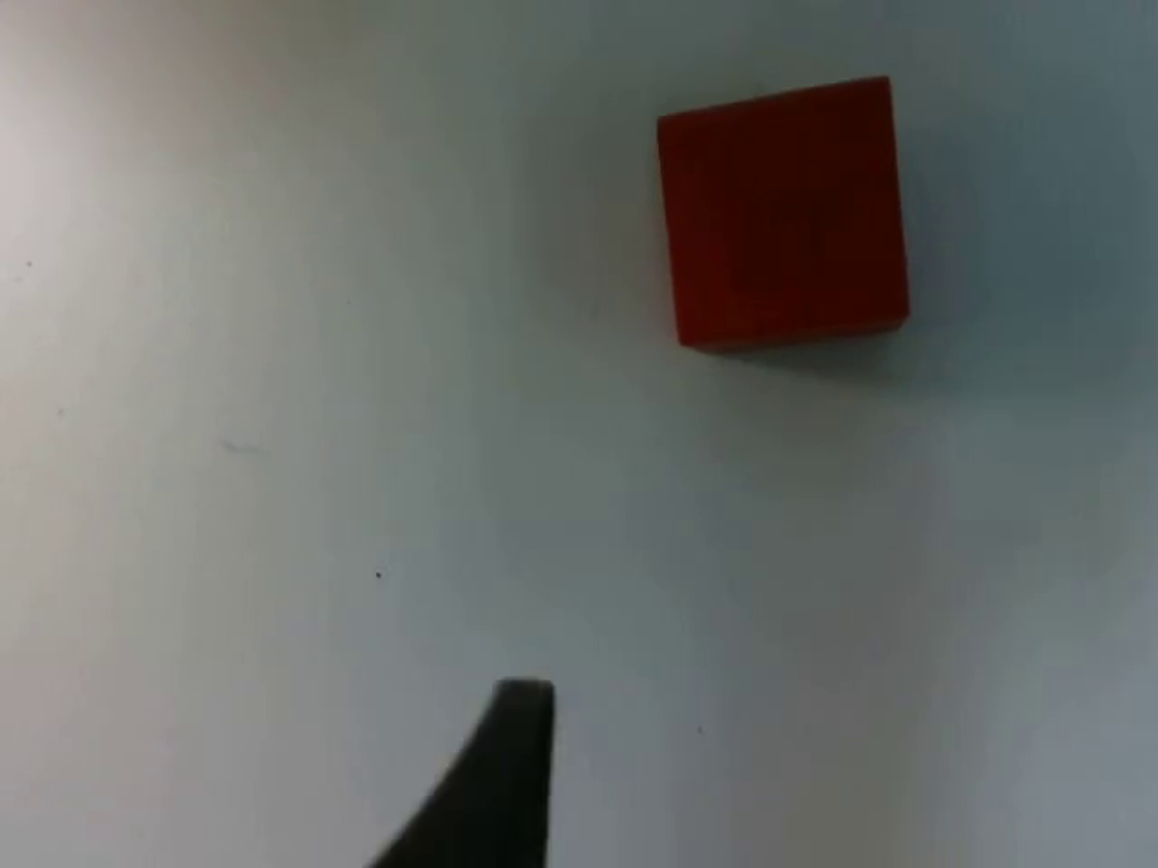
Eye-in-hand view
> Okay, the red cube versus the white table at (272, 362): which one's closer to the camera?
the red cube
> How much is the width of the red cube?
1.9 inches
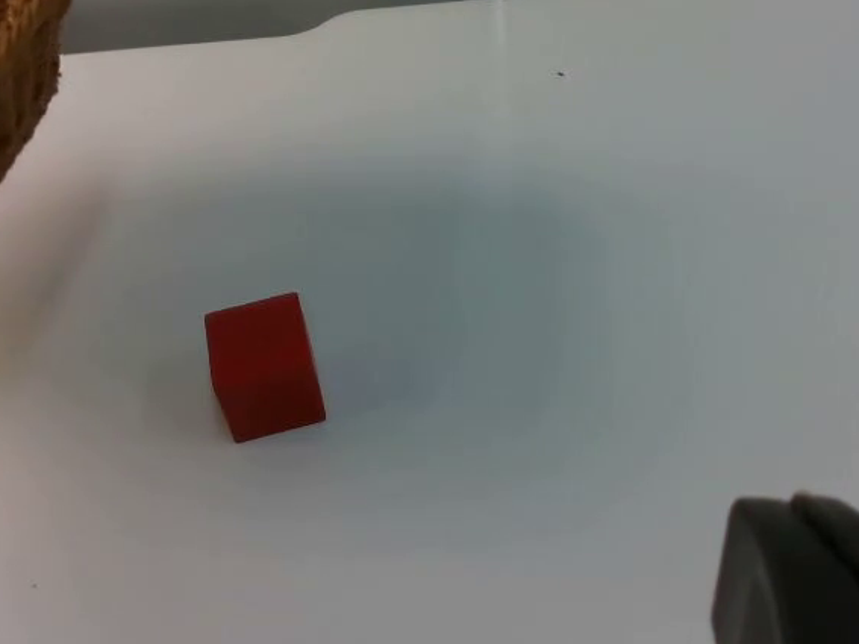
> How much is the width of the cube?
1.9 inches
